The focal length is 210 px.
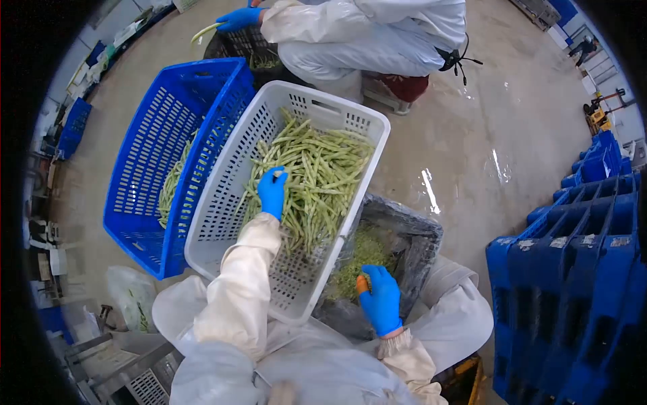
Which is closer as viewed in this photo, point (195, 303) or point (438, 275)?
point (195, 303)

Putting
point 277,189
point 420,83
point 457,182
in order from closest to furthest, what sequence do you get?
point 277,189 < point 420,83 < point 457,182

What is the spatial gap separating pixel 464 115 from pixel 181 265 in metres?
1.22

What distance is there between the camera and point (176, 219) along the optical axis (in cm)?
39.1

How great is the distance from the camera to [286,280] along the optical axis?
2.266 ft

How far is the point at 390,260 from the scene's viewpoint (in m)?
0.72

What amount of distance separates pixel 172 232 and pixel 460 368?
45.08 inches

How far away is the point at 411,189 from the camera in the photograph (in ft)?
2.51

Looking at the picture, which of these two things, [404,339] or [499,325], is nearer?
[404,339]

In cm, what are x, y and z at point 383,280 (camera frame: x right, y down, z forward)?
(8.5, 12.5, 38.2)

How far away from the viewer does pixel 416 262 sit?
58.6 centimetres

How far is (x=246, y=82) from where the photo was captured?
0.47m

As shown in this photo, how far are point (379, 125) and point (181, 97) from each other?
0.88 metres

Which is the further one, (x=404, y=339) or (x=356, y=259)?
(x=356, y=259)

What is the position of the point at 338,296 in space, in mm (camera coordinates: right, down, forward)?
(-5, 281, 692)

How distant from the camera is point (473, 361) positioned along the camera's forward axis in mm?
577

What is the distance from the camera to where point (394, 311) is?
0.36 m

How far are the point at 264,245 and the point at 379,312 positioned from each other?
258 millimetres

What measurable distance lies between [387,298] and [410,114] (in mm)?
748

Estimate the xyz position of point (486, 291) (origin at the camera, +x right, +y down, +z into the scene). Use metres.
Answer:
(0.651, 0.331, 0.703)

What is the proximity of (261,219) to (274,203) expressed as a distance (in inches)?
1.79

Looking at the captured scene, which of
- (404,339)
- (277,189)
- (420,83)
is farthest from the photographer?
(420,83)

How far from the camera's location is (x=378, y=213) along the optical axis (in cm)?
63.5
